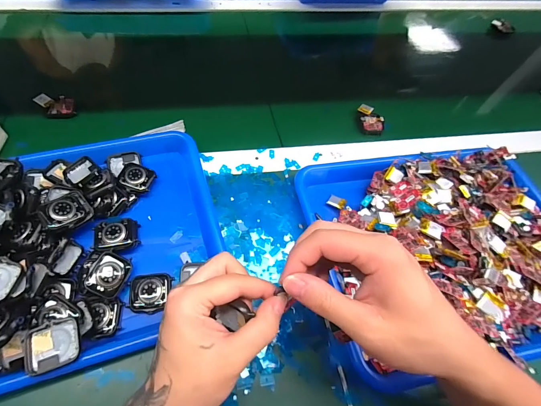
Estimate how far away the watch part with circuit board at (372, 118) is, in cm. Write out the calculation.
Edges: (369, 105), (369, 135)
Actual span ≈ 5.0 cm
Apparent span = 135 - 105 = 30 px
Focal length ≈ 290 px
Depth = focal length × actual span / apparent span = 290 × 5.0 / 30 = 48.3 cm
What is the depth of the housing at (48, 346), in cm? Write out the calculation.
Edges: (52, 321), (52, 370)
Actual span ≈ 4.4 cm
Apparent span = 370 - 321 = 49 px
Depth = focal length × actual span / apparent span = 290 × 4.4 / 49 = 26.0 cm
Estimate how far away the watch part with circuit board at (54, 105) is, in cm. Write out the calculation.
Edges: (32, 100), (75, 106)
Actual span ≈ 6.7 cm
Apparent span = √((75 - 32)² + (106 - 100)²) = 43 px
Depth = focal length × actual span / apparent span = 290 × 6.7 / 43 = 45.2 cm
